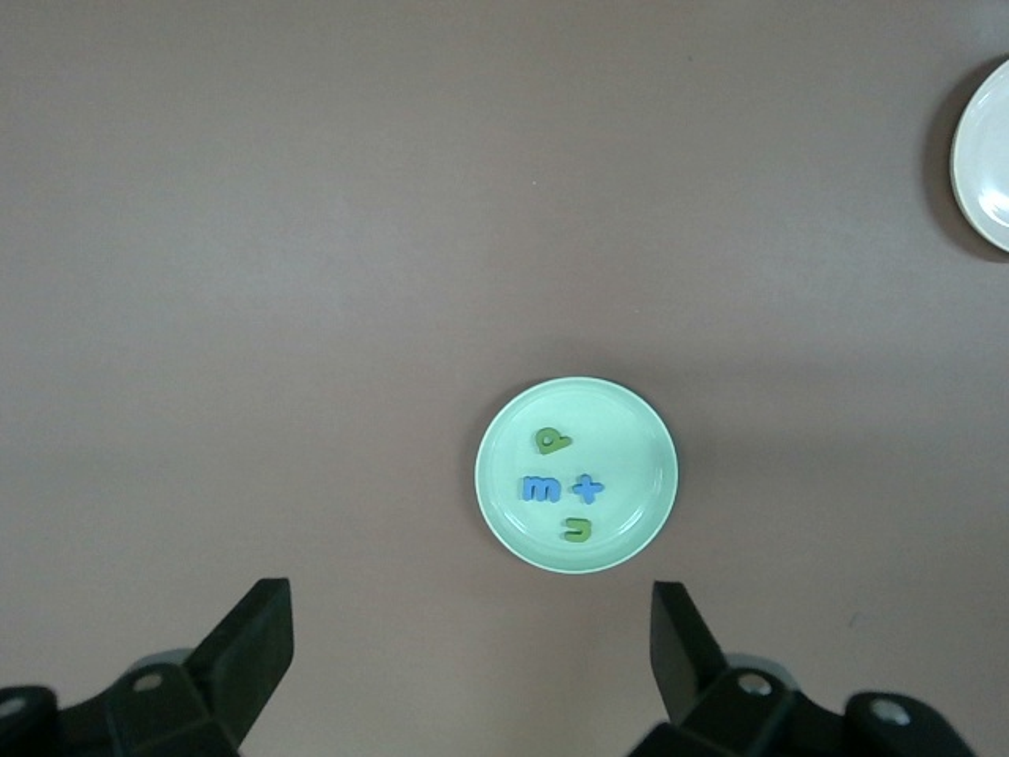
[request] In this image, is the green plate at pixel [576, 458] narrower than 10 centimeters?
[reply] No.
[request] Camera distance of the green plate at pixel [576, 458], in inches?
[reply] 25 inches.
